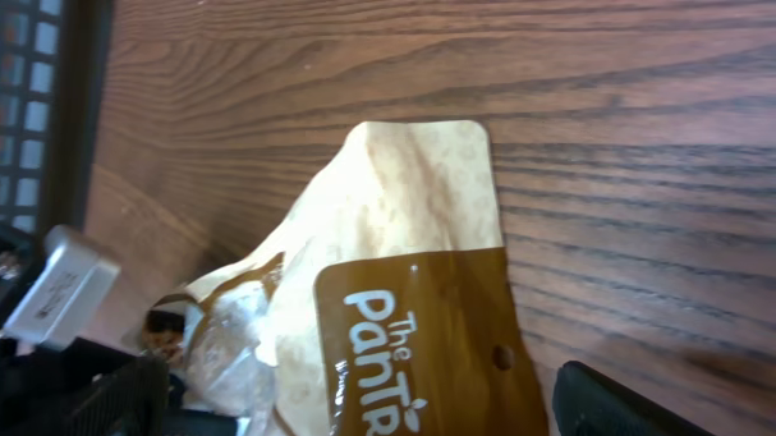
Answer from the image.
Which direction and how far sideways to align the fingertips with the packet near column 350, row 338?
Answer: left 0.3 centimetres
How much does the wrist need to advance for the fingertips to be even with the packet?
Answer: about 2.2 centimetres
